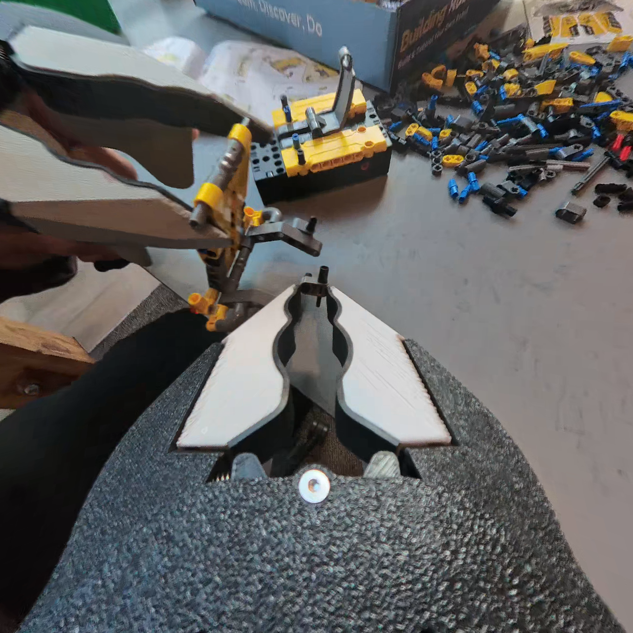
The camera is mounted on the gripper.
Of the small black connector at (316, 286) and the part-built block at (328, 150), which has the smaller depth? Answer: The small black connector.
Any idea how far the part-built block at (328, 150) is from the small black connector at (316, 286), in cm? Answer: 11.0 centimetres.
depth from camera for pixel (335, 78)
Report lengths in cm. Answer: 27.0 centimetres.
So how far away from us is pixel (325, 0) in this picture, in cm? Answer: 23.1 centimetres.
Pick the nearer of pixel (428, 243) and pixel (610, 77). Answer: Pixel (428, 243).
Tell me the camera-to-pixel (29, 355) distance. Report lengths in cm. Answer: 71.1 centimetres.
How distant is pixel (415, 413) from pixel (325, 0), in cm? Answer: 34.2 centimetres.
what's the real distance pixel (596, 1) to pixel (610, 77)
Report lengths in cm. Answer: 14.1 centimetres.
